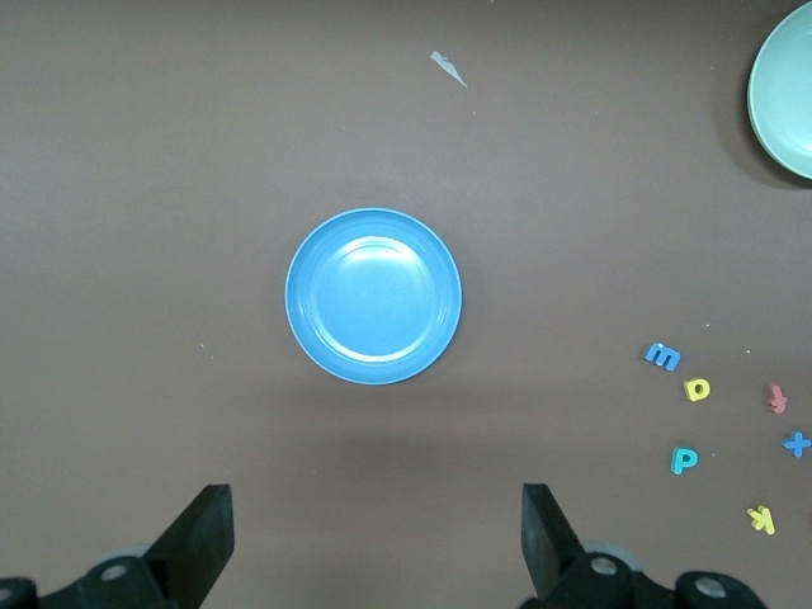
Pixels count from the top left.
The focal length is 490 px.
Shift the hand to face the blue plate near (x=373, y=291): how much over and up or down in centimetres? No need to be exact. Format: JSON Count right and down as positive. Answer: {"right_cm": -3, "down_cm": -5}
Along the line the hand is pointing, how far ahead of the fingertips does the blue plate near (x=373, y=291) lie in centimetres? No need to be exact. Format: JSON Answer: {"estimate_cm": 41}
